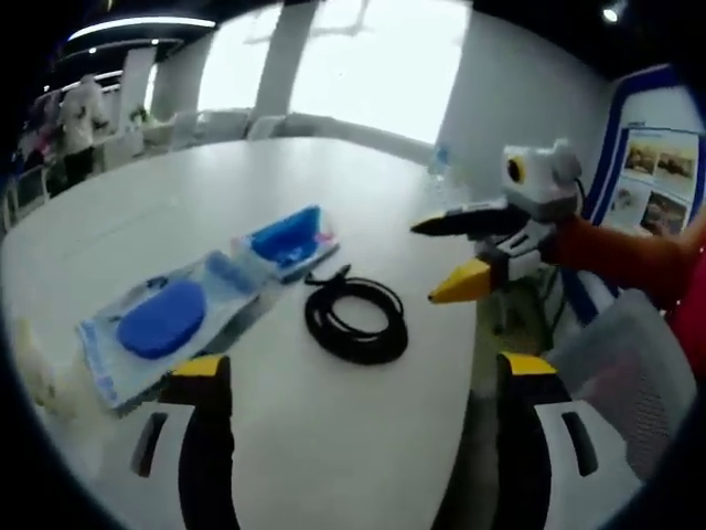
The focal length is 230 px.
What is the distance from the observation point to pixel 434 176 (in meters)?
1.303

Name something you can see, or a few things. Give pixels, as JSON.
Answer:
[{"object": "paper cup", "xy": [33, 370]}]

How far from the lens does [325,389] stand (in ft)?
0.558

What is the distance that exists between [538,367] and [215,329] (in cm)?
22.5

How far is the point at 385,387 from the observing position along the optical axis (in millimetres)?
184

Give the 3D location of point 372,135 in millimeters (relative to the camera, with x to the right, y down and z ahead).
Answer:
(100, -1253, 2135)

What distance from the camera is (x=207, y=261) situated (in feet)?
0.767

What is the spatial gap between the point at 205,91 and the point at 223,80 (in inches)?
21.07

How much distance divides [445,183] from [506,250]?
1133 mm

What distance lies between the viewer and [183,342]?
5.91 inches

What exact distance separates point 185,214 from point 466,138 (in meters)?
2.184

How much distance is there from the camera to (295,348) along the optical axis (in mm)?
196

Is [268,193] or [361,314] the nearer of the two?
[361,314]

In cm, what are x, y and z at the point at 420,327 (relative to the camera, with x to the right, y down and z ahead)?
(6.7, 7.8, 25.7)

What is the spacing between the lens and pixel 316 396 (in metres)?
0.162

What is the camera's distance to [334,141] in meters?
1.581

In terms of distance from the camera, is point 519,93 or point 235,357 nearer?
point 235,357

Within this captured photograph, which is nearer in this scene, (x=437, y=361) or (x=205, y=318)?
(x=205, y=318)
